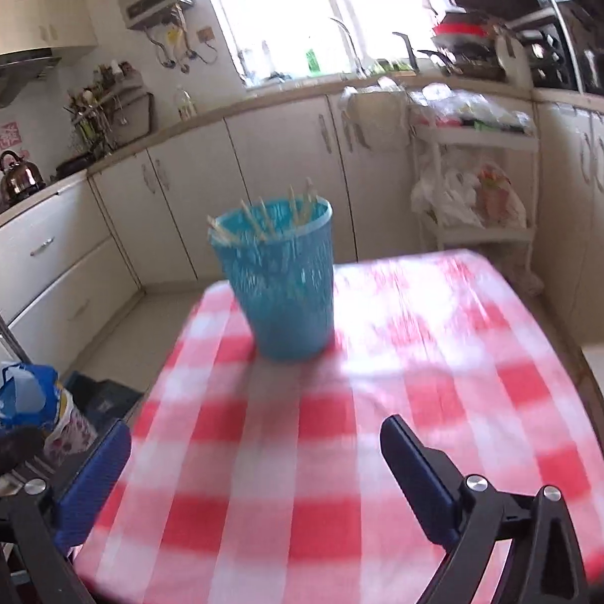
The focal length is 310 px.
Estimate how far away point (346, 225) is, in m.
1.061
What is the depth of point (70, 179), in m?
1.099
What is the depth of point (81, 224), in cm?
121.0
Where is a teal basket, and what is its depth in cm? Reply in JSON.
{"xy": [280, 279], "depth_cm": 28.0}
